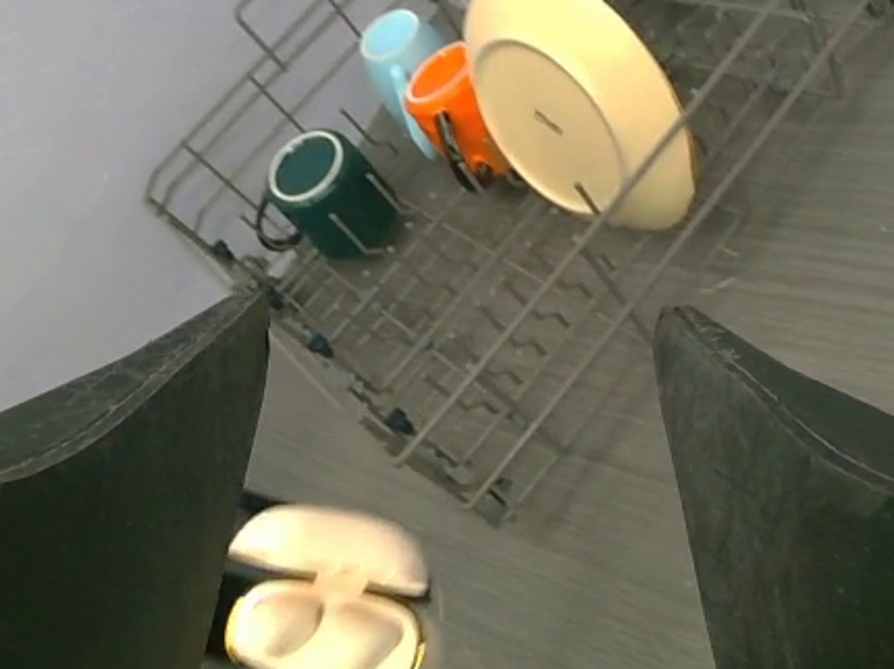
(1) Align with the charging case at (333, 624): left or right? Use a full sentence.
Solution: The lateral correction needed for the charging case is to the left.
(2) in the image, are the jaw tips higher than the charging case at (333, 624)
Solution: Yes.
